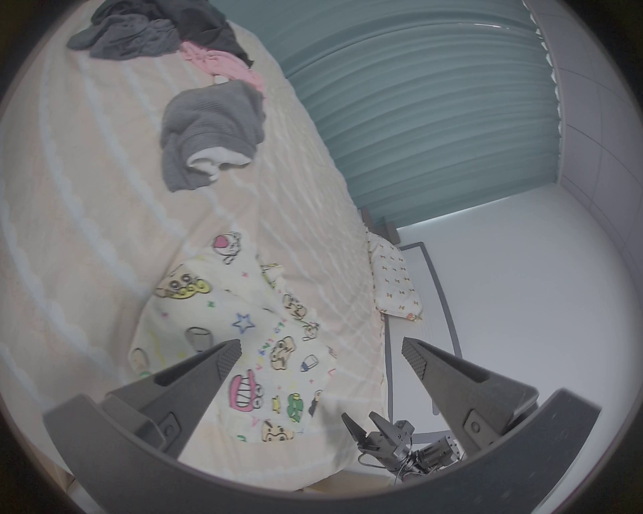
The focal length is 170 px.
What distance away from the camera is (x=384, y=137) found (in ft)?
3.830

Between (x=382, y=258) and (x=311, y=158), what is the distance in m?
0.806

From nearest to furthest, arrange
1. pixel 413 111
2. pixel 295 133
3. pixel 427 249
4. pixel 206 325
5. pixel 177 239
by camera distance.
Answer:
pixel 206 325 < pixel 177 239 < pixel 295 133 < pixel 413 111 < pixel 427 249

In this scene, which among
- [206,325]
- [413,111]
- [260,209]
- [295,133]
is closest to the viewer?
[206,325]

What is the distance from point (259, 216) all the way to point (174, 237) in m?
0.161

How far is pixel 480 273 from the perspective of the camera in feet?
3.271

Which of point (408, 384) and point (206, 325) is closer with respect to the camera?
point (206, 325)

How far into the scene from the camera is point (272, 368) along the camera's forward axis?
196mm

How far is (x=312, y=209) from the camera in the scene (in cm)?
53.8

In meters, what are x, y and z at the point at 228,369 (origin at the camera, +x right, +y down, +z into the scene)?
(-0.049, 0.060, 0.076)

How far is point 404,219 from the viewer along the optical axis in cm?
173.0

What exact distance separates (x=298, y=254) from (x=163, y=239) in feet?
0.878

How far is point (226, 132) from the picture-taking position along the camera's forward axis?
0.192 m

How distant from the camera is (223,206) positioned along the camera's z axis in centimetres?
23.6

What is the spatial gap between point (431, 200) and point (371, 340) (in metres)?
1.489

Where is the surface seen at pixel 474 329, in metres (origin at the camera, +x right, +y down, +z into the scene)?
(0.942, 0.447, 0.796)

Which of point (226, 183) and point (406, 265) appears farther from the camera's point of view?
point (406, 265)

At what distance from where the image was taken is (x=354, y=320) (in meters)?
0.590

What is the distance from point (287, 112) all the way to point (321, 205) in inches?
17.05

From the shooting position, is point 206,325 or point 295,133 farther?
point 295,133

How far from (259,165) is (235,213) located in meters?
0.156

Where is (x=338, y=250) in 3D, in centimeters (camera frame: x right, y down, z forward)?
(6.8, -2.5, 64.6)

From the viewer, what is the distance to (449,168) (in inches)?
47.91
